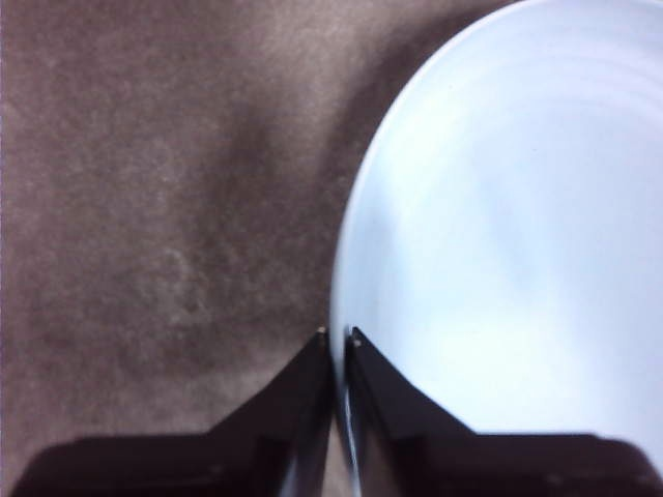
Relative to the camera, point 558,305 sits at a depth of 0.166 meters.
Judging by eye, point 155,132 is 0.147 meters from the camera.
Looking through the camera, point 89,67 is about 0.144 meters away.
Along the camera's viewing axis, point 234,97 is 0.151 meters out.
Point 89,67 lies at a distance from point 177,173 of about 0.041 meters.
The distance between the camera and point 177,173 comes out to 0.147 meters.
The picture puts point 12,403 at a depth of 0.137 meters.
